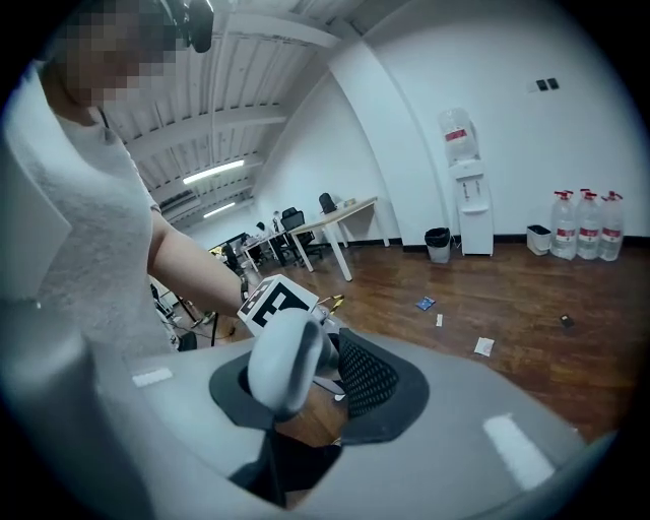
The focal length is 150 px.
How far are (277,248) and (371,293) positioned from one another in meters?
3.004

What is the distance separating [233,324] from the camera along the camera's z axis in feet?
6.290

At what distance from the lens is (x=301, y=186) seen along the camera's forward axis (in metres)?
3.159

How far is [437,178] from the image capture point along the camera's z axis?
122.0cm

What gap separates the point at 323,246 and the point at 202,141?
334.6 centimetres

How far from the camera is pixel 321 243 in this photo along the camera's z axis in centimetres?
365.2

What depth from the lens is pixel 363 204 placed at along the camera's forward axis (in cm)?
187.5

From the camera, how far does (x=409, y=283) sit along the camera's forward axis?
1.248m

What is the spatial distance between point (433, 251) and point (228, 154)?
4380 mm

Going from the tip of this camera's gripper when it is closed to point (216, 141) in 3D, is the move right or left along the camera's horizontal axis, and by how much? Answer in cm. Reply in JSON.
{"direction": "left", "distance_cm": 203.7}

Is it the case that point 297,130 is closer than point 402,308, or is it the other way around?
point 402,308

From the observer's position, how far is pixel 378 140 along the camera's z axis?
1.378 m

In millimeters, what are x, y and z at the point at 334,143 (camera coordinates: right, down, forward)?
(228, -1608, 2039)

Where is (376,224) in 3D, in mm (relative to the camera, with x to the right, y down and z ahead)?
(857, -394, 2233)

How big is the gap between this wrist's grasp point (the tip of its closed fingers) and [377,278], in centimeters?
158.4

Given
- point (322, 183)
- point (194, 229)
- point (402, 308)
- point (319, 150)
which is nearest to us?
point (402, 308)

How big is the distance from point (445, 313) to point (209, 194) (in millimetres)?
6230

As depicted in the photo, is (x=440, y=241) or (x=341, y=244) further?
(x=341, y=244)

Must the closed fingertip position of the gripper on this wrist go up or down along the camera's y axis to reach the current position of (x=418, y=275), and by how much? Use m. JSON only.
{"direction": "down", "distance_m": 0.177}

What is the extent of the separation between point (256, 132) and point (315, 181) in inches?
71.85

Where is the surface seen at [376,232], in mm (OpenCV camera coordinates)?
(879, -294, 2298)

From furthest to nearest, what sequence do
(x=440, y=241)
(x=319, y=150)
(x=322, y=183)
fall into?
(x=322, y=183) > (x=319, y=150) > (x=440, y=241)

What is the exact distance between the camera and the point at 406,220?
158.6 centimetres

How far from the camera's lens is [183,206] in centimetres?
353.0

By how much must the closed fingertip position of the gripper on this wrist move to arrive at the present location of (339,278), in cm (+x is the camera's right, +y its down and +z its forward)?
(26.0, 29.5, 179.8)

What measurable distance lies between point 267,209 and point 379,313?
5.039m

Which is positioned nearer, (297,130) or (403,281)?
(403,281)
